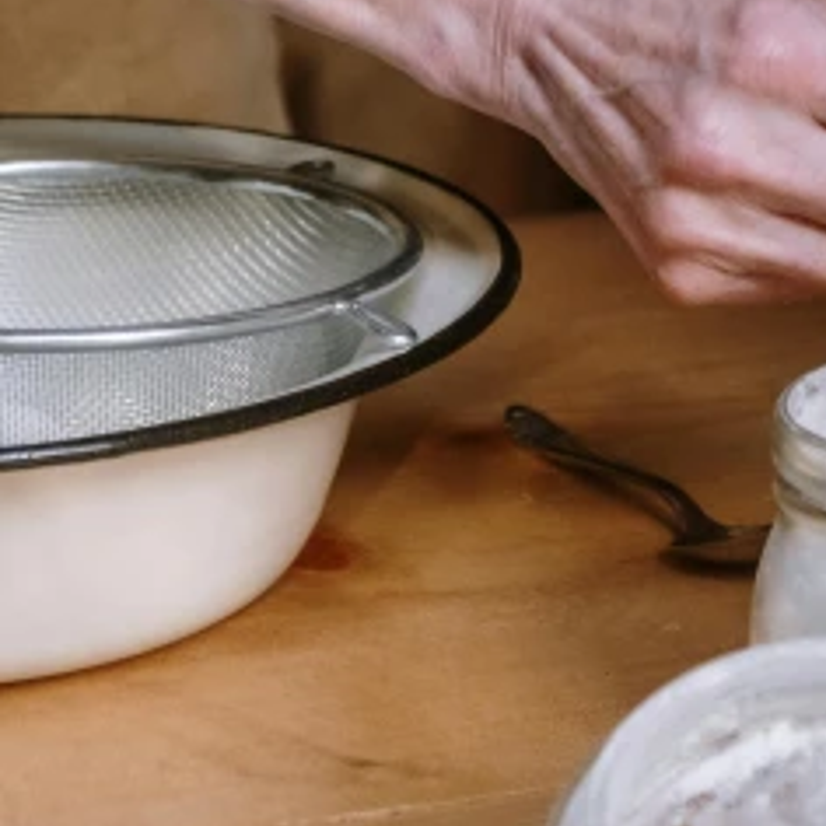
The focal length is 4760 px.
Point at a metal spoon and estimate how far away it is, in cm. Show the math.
Pixel: (645, 495)
Edge pixels: (505, 414), (754, 565)
Apparent span = √((754 − 505)² + (565 − 414)²) = 291 px
True span ≈ 5.9 cm
Distance = focal length × true span / apparent span = 4760 × 5.9 / 291 = 96.5 cm
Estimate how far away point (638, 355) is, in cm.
108.1
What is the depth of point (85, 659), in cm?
90.3
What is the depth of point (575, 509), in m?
0.988
